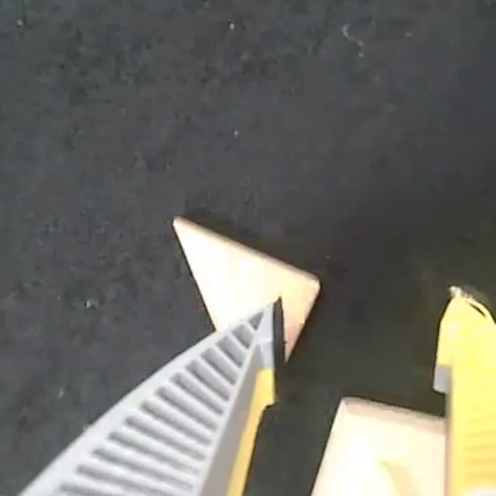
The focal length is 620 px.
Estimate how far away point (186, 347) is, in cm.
13.3
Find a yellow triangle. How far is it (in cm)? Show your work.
Location: (237, 277)
Opposite edges: (215, 326), (249, 249)
Size in pixels = sqrt((249 - 215)**2 + (326 - 249)**2) = 84 px
Actual size ~ 1.8 cm
Distance = focal length * actual size / size in pixels = 620 * 1.8 / 84 = 13.3 cm
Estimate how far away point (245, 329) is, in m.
0.116
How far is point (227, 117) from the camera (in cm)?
13.1
